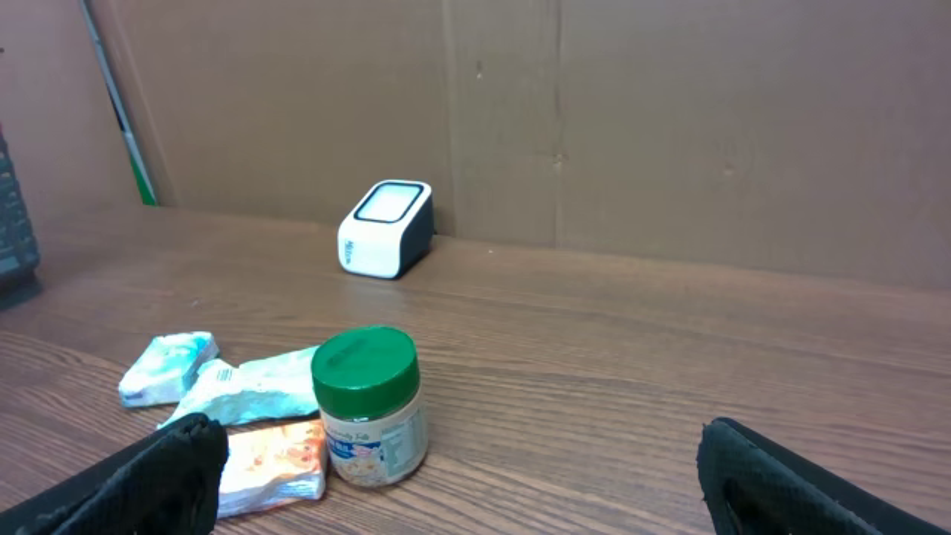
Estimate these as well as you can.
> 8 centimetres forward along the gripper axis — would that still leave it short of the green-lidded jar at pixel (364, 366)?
yes
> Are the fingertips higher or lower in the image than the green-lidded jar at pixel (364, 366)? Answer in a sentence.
In the image, the fingertips appear lower than the green-lidded jar at pixel (364, 366).
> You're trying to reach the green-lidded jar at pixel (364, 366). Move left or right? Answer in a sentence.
With respect to the fingers, the green-lidded jar at pixel (364, 366) is located on the left.
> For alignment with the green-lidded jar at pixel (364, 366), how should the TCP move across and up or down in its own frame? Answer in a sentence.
The gripper should go 6.6 centimetres to the left and 10.6 centimetres down.
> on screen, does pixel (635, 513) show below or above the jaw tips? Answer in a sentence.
Pixel (635, 513) appears below the jaw tips in the image.
